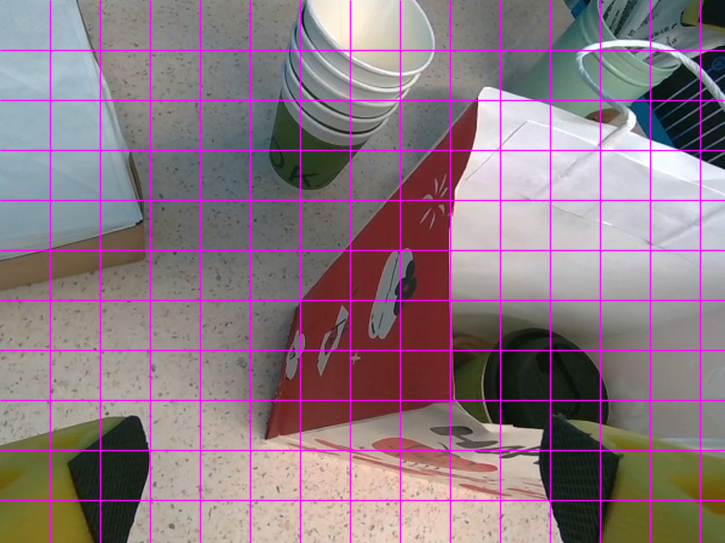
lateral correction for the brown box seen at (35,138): Left 21 centimetres
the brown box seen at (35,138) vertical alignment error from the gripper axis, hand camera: Up 1 centimetre
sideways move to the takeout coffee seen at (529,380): Right 11 centimetres
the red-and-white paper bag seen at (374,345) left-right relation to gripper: Right
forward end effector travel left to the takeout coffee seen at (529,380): 16 centimetres
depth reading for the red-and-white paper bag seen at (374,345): 19 centimetres
